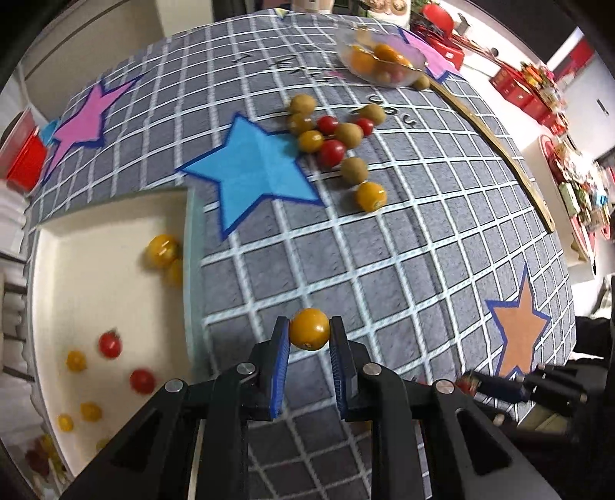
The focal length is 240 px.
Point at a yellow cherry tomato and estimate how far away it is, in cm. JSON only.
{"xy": [308, 330], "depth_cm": 11.1}
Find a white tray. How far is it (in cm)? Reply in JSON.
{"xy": [105, 259], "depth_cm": 15.5}
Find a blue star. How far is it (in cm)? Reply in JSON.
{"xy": [255, 165], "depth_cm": 19.0}
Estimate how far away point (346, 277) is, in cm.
17.8
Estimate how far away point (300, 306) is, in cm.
16.9
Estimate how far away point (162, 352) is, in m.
0.146
